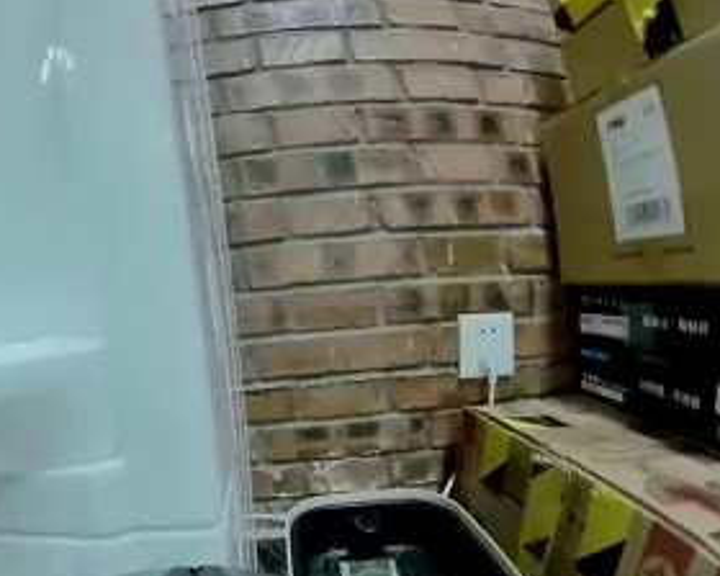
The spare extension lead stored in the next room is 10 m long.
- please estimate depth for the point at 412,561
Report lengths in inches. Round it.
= 16
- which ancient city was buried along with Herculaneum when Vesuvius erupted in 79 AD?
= Pompeii
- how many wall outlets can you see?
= There is one wall outlet.
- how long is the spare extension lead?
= The spare extension lead is 10 m long.
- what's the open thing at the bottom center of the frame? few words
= a dark-lined container with a light rim
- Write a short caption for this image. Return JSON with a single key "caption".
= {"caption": "A brick-patterned wall with a power outlet, next to stacked boxes and an open dark-lined container"}
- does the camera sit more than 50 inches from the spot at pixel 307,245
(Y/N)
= N
